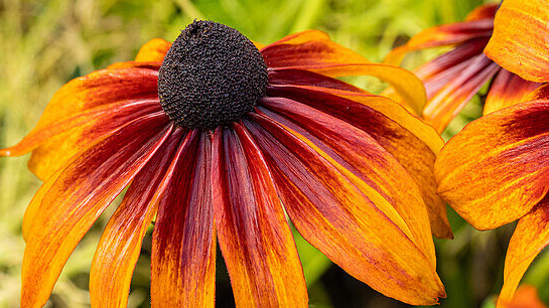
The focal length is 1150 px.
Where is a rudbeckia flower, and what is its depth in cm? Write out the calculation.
Location: (231, 190)
Endpoints: (28, 206), (430, 173)
Span in the image = √((430 - 28)² + (206 - 173)²) = 403 px
Actual span ≈ 7.4 cm
Distance from the camera = focal length × actual span / span in the image = 1150 × 7.4 / 403 = 21.1 cm
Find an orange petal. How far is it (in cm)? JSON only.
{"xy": [185, 272], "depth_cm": 20.3}
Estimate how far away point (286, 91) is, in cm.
22.5
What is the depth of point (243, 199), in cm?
20.8
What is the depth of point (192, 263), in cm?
20.3
